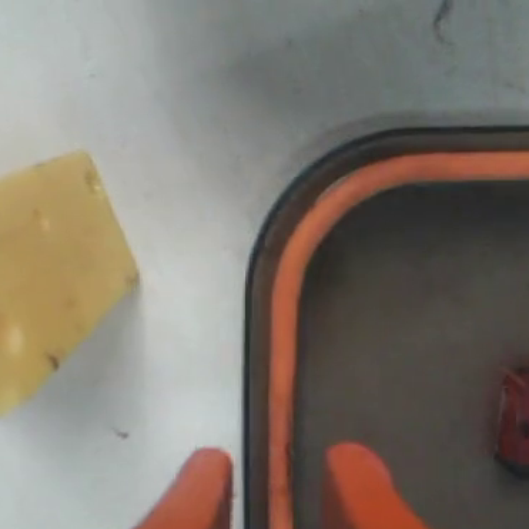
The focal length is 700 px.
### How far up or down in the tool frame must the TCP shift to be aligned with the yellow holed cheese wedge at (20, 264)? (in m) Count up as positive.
0.035

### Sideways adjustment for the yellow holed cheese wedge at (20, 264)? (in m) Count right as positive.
-0.048

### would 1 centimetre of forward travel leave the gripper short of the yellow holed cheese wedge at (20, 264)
Yes

